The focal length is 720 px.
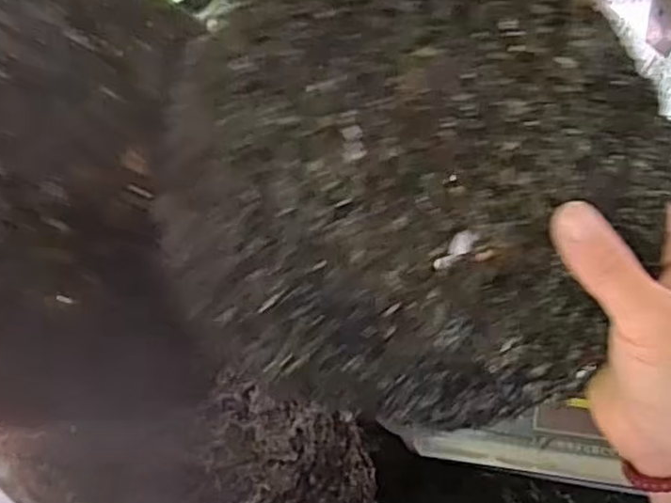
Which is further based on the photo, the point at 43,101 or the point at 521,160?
the point at 43,101

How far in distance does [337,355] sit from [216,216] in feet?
0.237

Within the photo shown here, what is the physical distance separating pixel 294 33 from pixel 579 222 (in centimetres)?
12.9

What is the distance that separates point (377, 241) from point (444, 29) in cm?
8.7

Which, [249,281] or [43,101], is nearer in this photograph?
[249,281]

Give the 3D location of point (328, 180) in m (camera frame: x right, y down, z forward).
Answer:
(0.000, -0.027, 0.284)

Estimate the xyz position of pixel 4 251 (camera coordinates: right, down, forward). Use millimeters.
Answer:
(-128, 2, 316)

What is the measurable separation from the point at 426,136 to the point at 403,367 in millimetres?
94

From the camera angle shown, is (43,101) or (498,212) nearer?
(498,212)

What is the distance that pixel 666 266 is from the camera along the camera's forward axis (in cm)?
27.3

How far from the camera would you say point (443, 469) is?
0.751 meters

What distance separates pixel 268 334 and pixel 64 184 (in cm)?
10.8

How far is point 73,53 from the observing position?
0.318m

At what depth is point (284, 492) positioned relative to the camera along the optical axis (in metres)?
0.416

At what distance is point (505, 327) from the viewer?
290 millimetres

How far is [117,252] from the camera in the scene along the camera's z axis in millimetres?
338

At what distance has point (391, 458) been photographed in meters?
0.772

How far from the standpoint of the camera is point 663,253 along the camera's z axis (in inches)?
10.85

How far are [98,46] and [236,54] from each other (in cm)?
7.4

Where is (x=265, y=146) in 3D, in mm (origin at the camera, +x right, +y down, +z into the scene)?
(-23, -38, 281)

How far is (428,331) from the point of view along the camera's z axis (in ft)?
0.958
